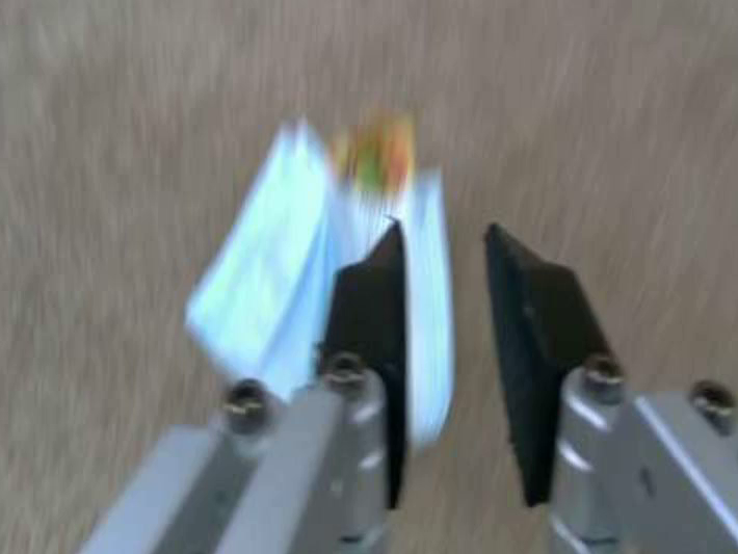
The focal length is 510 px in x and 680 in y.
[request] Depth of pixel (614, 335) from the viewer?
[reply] around 9 in
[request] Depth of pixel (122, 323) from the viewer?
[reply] around 9 in
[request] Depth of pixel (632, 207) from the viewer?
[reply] around 9 in
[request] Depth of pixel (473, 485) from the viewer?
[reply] around 8 in
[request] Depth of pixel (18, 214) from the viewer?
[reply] around 9 in
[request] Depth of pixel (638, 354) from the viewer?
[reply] around 9 in
